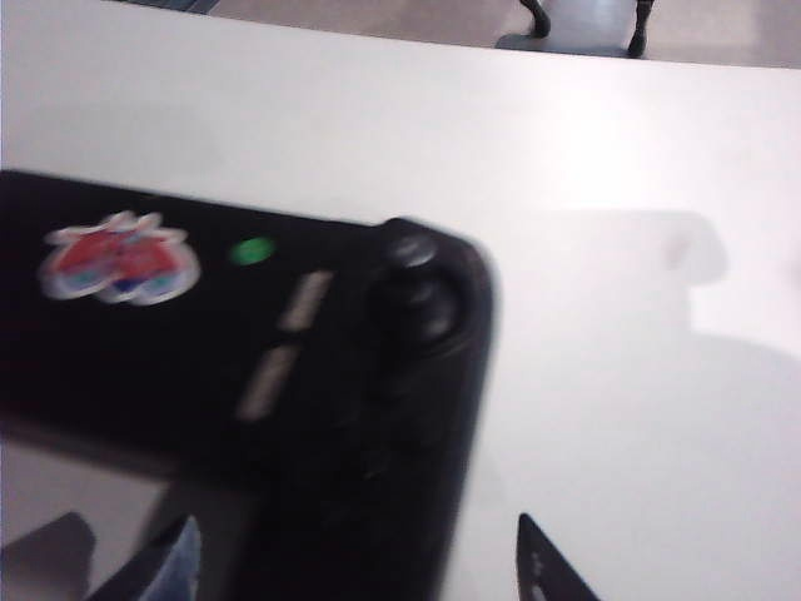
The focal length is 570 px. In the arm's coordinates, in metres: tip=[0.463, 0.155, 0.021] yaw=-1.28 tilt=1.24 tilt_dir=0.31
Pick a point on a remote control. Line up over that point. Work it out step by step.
Remote control: pixel (290, 359)
Where the gripper would land: (367, 553)
Offset right in the picture ≈ -0.022 m
Offset up in the picture ≈ 0.047 m
Picture right, in the arm's axes = (cos(yaw), sin(yaw)) = (cos(-1.28), sin(-1.28)) = (0.287, -0.958)
Picture up, in the arm's axes = (-sin(yaw), cos(yaw)) = (0.958, 0.287)
Move = offset right × picture right + offset up × picture up = -0.022 × (0.287, -0.958) + 0.047 × (0.958, 0.287) = (0.039, 0.035) m
Goal = tip + move = (0.463, 0.155) + (0.039, 0.035) = (0.502, 0.190) m
Length of the move = √(0.039² + 0.035²) = 0.052 m
Lined up before moving (within 0.02 m)? 0.052 ≥ 0.02, so no
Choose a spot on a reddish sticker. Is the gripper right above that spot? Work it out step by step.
Reddish sticker: pixel (118, 259)
Where the gripper would land: (367, 553)
Offset right in the picture ≈ -0.079 m
Offset up in the picture ≈ 0.082 m
Picture right, in the arm's axes = (cos(yaw), sin(yaw)) = (cos(-1.28), sin(-1.28)) = (0.287, -0.958)
Picture up, in the arm's axes = (-sin(yaw), cos(yaw)) = (0.958, 0.287)
Move = offset right × picture right + offset up × picture up = -0.079 × (0.287, -0.958) + 0.082 × (0.958, 0.287) = (0.056, 0.099) m
Goal = tip + move = (0.463, 0.155) + (0.056, 0.099) = (0.519, 0.254) m
Length of the move = √(0.056² + 0.099²) = 0.114 m
Lined up (within 0.02 m)? 0.114 ≥ 0.02, so no
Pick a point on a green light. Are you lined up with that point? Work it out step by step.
Green light: pixel (252, 251)
Where the gripper would land: (367, 553)
Offset right in the picture ≈ -0.039 m
Offset up in the picture ≈ 0.085 m
Picture right, in the arm's axes = (cos(yaw), sin(yaw)) = (cos(-1.28), sin(-1.28)) = (0.287, -0.958)
Picture up, in the arm's axes = (-sin(yaw), cos(yaw)) = (0.958, 0.287)
Move = offset right × picture right + offset up × picture up = -0.039 × (0.287, -0.958) + 0.085 × (0.958, 0.287) = (0.070, 0.062) m
Goal = tip + move = (0.463, 0.155) + (0.070, 0.062) = (0.533, 0.217) m
Length of the move = √(0.070² + 0.062²) = 0.094 m
Lined up (within 0.02 m)? 0.094 ≥ 0.02, so no
